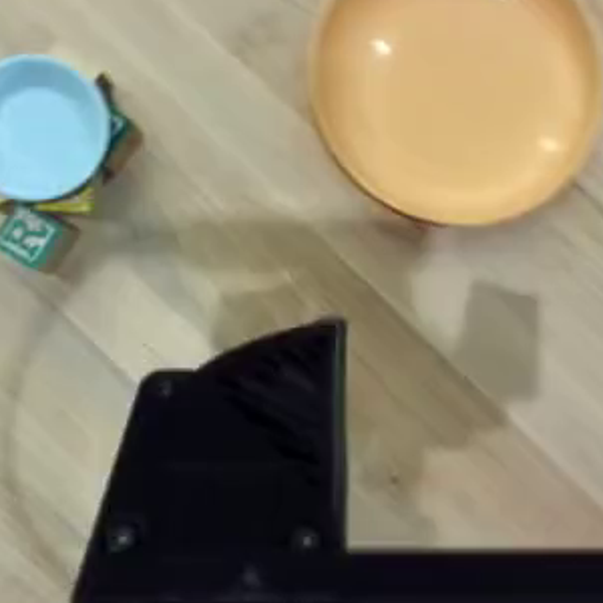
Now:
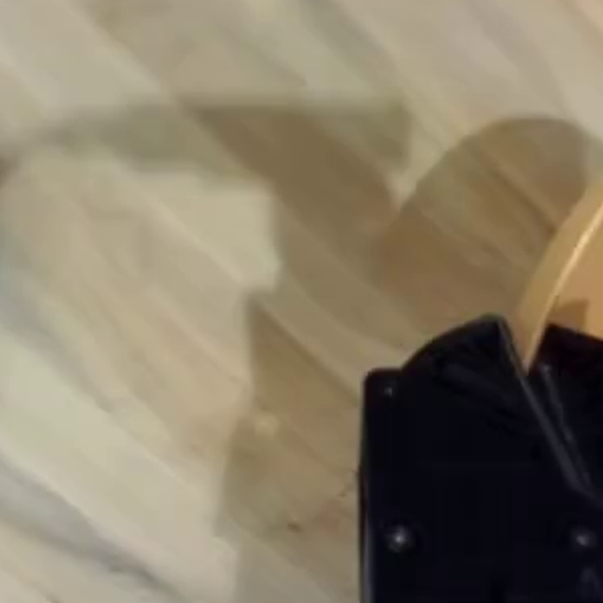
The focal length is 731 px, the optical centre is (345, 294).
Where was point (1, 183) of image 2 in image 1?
[156, 177]
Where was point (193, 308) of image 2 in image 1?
[306, 280]
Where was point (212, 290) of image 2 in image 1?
[321, 265]
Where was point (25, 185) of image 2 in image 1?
[175, 178]
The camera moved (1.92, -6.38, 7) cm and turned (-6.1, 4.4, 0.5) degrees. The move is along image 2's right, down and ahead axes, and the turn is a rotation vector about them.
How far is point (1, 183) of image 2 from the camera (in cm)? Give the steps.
Match in image 1: (156, 177)
Lens distortion: small
Without the rotation = (156, 177) rotated by (6.1, -4.4, -0.5) degrees = (88, 94)
Shift in y = 94 - 183 = -89 px
Pixels from centre = 94 - 294 = -200 px
Depth = (focal length * move down - pixels from centre * move ahead) / shift = (731 * (-6.38) - (-200) * 7) / (-89) = (-4663.78 - (-1400)) / (-89) = -3263.78 / (-89) = 36.7 cm
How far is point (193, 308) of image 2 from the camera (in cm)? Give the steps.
Match in image 1: (306, 280)
Lens distortion: small
Without the rotation = (306, 280) rotated by (6.1, -4.4, -0.5) degrees = (248, 202)
Shift in y = 202 - 308 = -106 px
Pixels from centre = 202 - 294 = -92 px
Depth = (focal length * move down - pixels from centre * move ahead) / shift = (731 * (-6.38) - (-92) * 7) / (-106) = (-4663.78 - (-644)) / (-106) = -4019.78 / (-106) = 37.9 cm
